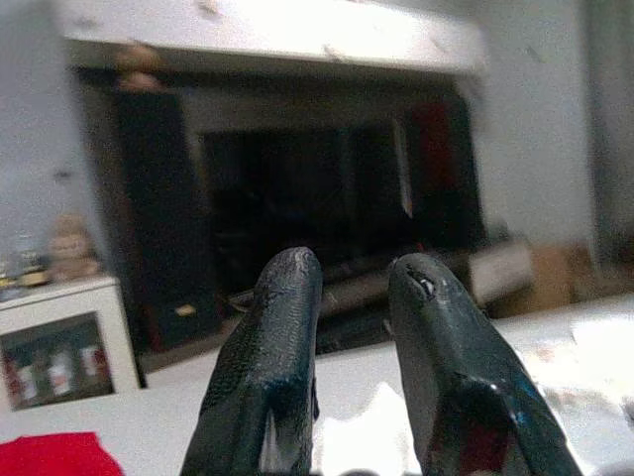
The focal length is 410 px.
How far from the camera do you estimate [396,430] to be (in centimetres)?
50.7

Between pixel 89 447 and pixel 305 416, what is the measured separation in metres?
0.670

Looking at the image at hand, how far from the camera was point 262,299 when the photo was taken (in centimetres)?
7.4

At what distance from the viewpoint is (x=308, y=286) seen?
0.262 feet

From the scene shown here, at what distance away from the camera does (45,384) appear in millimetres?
1103

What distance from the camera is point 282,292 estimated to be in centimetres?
7.5

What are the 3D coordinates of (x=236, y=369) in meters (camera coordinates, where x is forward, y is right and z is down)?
(0.062, -0.012, 0.020)

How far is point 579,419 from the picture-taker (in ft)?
1.615

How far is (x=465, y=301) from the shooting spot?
0.241ft

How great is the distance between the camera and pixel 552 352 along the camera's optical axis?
599mm

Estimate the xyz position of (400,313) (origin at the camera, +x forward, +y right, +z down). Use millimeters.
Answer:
(86, 18, 16)

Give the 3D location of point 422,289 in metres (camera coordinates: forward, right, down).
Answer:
(0.077, 0.020, 0.010)

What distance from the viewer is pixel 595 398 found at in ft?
1.740
